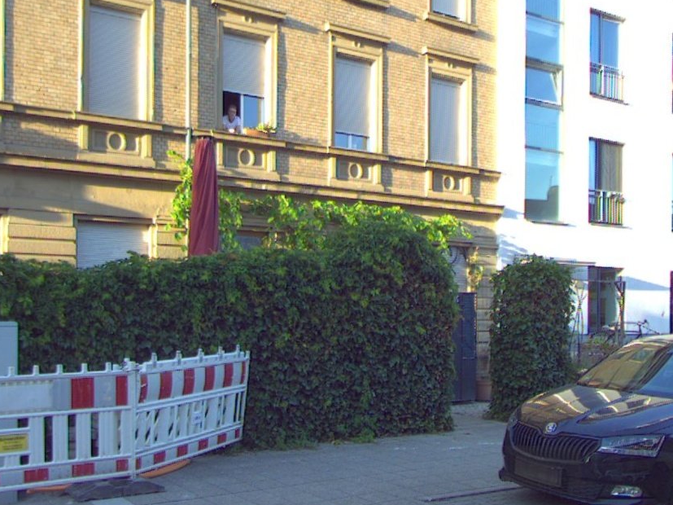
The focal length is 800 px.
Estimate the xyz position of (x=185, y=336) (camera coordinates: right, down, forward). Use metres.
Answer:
(-1.66, 0.89, 8.63)

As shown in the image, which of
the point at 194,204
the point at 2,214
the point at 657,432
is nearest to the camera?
the point at 657,432

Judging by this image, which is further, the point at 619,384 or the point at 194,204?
the point at 194,204

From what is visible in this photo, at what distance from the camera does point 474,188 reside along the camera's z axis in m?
21.2

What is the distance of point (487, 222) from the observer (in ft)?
70.4

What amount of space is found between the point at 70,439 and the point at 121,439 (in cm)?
48

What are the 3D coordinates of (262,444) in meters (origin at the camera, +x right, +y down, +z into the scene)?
(-0.85, 2.10, 8.97)

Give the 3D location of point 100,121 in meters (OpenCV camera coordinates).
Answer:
(-4.60, -2.43, 15.46)

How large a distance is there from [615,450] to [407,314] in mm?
4433

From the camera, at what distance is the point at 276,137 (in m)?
17.6

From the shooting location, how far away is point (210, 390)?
8321 mm

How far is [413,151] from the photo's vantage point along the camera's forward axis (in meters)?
20.1

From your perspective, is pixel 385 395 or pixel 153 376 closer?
pixel 153 376

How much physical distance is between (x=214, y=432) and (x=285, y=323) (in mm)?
1688

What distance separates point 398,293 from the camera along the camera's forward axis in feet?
33.9

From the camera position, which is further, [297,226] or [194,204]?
[297,226]

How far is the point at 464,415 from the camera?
11.8 m

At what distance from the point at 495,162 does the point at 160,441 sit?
620 inches

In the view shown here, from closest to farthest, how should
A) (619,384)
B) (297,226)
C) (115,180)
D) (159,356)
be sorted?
1. (619,384)
2. (159,356)
3. (115,180)
4. (297,226)

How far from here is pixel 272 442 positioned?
9.08 metres

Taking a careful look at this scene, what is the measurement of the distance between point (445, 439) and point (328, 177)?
9.62 m

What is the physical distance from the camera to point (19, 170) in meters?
14.5

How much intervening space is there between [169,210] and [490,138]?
9482 millimetres
